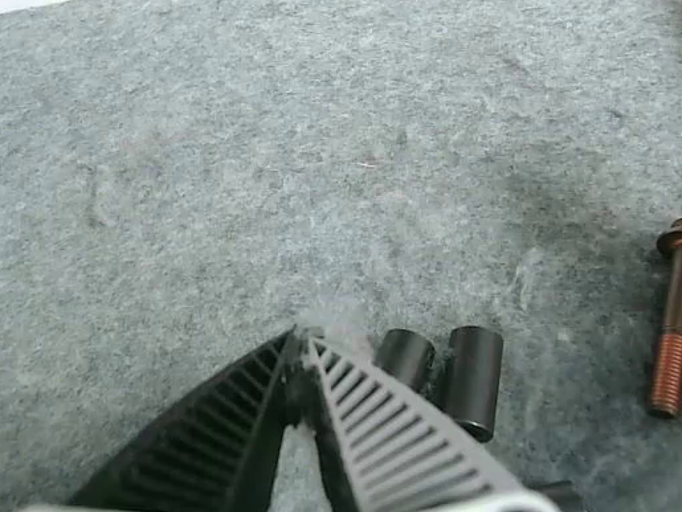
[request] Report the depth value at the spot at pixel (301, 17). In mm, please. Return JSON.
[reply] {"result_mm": 361}
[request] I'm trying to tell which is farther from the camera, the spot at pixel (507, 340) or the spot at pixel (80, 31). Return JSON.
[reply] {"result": "spot at pixel (80, 31)"}
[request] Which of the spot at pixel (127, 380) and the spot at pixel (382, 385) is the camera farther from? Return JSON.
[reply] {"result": "spot at pixel (127, 380)"}
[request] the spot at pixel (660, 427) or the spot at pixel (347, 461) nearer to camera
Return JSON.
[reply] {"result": "spot at pixel (347, 461)"}
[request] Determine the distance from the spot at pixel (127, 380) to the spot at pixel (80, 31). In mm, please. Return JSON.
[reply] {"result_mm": 267}
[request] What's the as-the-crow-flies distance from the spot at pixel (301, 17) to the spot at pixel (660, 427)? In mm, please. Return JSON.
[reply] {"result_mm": 290}
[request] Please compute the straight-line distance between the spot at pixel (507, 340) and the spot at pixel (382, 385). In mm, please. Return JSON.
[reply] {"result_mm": 111}
